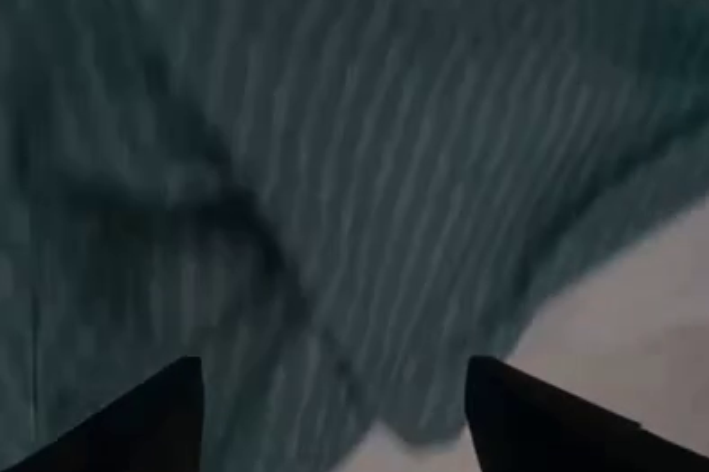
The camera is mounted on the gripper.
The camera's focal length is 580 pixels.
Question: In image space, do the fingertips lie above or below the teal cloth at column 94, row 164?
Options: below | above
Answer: below

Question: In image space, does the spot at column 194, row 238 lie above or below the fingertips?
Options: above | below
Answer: above

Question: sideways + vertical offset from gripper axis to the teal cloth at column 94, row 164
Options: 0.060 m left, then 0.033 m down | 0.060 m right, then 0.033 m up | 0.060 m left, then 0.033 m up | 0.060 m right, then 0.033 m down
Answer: 0.060 m left, then 0.033 m up

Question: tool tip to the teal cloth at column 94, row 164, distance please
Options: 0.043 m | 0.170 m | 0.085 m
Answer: 0.085 m

